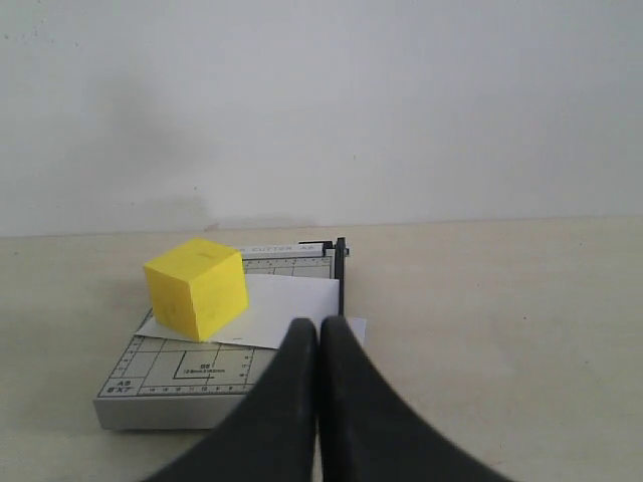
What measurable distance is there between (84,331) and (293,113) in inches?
13.72

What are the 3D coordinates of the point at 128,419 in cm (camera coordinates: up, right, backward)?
(-15.1, -14.5, -37.9)

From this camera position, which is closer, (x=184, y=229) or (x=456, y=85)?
(x=456, y=85)

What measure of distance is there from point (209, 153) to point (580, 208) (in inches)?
19.72

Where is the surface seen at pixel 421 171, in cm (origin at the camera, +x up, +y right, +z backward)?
(6.5, 13.5, -65.7)

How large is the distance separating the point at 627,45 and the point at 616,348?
1.175 ft

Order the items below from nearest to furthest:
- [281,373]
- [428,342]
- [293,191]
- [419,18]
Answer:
[281,373], [428,342], [419,18], [293,191]

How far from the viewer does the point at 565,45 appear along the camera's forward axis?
0.581 meters

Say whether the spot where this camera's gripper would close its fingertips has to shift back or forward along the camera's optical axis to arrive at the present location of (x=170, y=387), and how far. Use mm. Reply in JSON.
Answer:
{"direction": "forward", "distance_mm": 258}

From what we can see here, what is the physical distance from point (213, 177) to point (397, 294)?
306 millimetres

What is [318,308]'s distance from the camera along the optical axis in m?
0.453

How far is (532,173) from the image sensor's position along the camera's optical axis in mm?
649

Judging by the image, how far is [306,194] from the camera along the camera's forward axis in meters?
0.683

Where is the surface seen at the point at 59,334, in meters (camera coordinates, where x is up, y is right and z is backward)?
(-0.118, -0.267, -0.514)

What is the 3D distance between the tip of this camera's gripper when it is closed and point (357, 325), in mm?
365

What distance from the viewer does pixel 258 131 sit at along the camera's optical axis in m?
0.648

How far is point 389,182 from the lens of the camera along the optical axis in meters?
0.667

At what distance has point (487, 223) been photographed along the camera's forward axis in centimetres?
67.4

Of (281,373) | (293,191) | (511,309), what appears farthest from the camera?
(293,191)

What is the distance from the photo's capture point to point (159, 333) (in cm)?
43.6

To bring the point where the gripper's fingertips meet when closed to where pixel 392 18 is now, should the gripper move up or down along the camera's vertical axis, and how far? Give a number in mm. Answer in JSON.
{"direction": "up", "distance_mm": 266}

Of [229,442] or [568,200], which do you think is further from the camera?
[568,200]

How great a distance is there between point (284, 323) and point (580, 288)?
31.4cm

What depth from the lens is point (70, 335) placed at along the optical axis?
51.1 cm

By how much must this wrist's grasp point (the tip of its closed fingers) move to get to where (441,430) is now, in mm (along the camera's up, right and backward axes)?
(-124, 91, -250)

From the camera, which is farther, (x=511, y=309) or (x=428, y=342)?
(x=511, y=309)

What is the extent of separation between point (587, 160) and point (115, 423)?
60.6 cm
